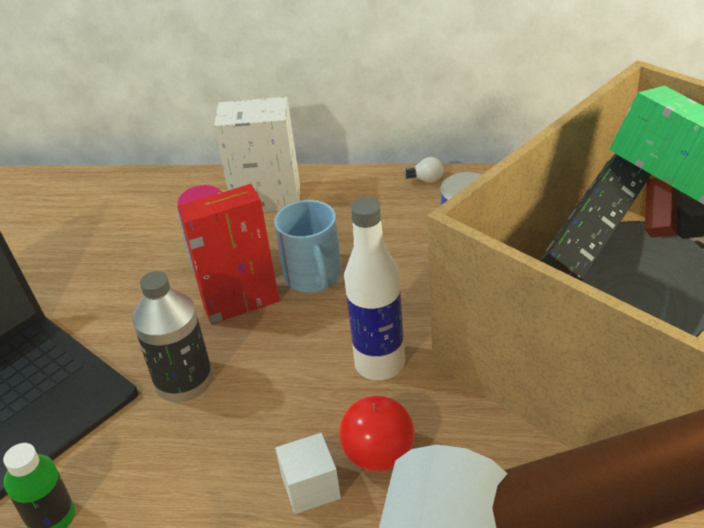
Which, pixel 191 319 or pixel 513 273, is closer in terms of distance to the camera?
pixel 513 273

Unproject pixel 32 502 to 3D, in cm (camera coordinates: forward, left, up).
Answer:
(88.4, 31.3, -23.4)

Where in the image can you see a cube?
(308, 473)

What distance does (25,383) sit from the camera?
1073mm

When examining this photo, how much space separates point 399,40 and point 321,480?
2.212 feet

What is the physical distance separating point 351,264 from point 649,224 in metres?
0.333

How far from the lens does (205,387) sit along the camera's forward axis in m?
1.056

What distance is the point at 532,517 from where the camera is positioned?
0.549m

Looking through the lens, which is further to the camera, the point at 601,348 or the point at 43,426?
the point at 43,426

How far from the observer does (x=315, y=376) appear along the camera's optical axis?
41.76 inches

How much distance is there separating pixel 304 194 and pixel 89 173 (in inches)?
14.17

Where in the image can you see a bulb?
(426, 171)

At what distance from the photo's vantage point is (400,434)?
0.912 metres

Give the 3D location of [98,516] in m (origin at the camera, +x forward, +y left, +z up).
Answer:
(0.937, 0.264, -0.262)

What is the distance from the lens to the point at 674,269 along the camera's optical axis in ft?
3.443

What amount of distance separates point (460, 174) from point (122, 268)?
0.480m

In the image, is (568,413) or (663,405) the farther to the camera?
(568,413)

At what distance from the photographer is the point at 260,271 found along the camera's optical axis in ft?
3.679

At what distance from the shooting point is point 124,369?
109.6 cm
